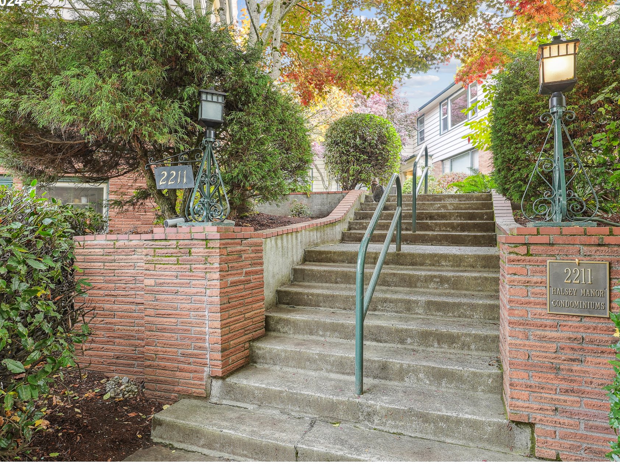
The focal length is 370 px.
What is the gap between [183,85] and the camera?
407 cm

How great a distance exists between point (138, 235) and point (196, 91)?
61.1 inches

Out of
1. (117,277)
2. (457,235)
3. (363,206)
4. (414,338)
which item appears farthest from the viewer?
(363,206)

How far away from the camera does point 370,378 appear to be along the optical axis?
2965mm

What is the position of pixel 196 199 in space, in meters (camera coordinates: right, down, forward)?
(-1.23, -0.37, 4.14)

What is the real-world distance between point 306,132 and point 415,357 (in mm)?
3288

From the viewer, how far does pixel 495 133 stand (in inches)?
179

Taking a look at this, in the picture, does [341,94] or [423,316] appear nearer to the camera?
[423,316]

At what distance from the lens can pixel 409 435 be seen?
2.48 meters

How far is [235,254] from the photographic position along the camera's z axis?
10.6 feet

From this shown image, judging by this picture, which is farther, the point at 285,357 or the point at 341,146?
the point at 341,146

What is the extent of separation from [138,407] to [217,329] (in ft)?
3.22

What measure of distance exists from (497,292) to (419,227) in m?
1.96

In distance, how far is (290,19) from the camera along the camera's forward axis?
712 cm

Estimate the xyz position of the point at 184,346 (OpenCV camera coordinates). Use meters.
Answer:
(-1.04, 0.95, 3.18)

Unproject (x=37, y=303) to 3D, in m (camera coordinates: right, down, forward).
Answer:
(-1.66, 0.43, 2.35)

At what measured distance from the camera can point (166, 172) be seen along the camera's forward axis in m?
3.06

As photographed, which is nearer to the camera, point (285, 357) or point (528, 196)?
point (285, 357)

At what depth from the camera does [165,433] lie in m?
2.79

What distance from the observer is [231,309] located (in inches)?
126

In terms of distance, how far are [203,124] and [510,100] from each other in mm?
3552

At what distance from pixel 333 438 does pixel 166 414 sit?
1.29 metres

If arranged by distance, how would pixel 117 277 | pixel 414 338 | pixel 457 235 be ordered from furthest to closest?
1. pixel 457 235
2. pixel 117 277
3. pixel 414 338
